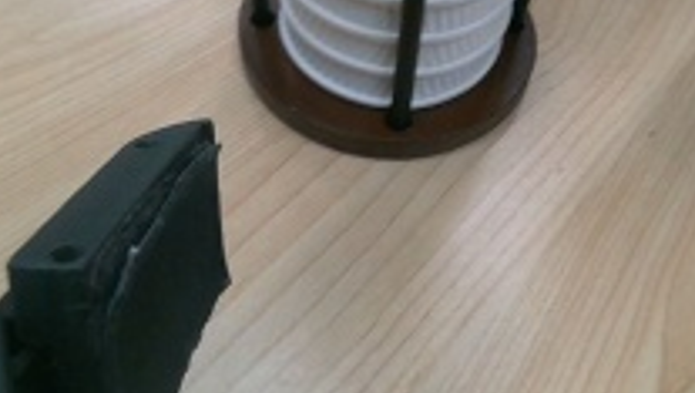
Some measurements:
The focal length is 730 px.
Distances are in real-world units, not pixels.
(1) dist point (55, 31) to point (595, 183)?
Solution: 19.7 cm.
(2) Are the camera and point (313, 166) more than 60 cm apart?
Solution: No.
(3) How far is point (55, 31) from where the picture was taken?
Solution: 26.3 cm.
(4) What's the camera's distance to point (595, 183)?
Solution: 23.9 cm.
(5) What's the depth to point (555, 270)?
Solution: 22.1 cm.
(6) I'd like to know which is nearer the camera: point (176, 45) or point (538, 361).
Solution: Point (538, 361).
